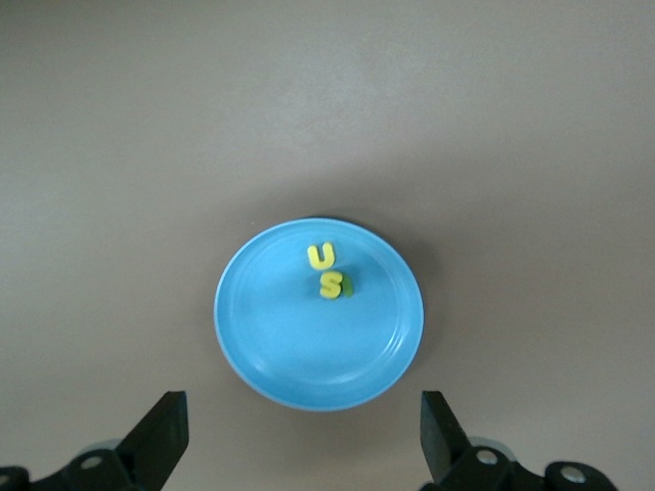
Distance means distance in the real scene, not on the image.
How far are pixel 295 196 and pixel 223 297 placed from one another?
117 mm

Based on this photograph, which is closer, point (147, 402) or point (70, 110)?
point (70, 110)

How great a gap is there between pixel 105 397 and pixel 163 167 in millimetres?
268

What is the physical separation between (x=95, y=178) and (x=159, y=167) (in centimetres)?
6.4

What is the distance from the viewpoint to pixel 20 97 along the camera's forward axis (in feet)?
1.169

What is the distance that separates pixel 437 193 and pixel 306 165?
0.122 meters

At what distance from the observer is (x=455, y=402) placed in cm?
41.9

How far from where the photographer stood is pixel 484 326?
1.294 ft

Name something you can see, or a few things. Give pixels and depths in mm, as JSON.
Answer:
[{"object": "blue plate", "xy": [297, 347], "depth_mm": 403}]

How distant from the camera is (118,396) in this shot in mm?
436

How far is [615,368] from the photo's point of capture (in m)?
0.401

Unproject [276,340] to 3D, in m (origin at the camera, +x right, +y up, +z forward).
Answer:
(-0.054, -0.091, 0.402)

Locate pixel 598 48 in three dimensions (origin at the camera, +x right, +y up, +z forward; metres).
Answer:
(0.221, 0.167, 0.325)

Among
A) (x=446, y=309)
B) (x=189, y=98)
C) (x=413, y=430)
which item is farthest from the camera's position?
(x=413, y=430)

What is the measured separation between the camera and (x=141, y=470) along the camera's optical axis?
11.4 cm

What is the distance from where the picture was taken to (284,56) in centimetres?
33.8

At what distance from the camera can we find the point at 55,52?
34.5cm

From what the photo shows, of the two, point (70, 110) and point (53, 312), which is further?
point (53, 312)
